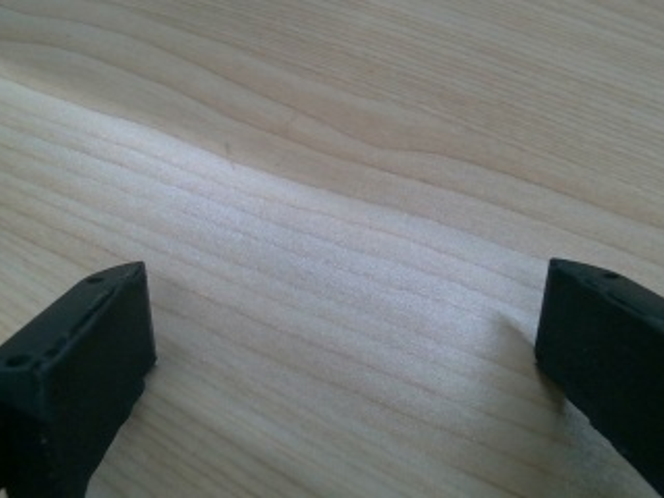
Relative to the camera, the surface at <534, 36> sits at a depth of 6 inches.
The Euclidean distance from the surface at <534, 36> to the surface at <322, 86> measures 3 inches.
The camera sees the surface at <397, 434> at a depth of 4 inches.
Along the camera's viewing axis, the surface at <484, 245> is 5 inches out.
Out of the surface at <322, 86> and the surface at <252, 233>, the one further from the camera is the surface at <322, 86>.
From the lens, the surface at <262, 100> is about 5 inches away.
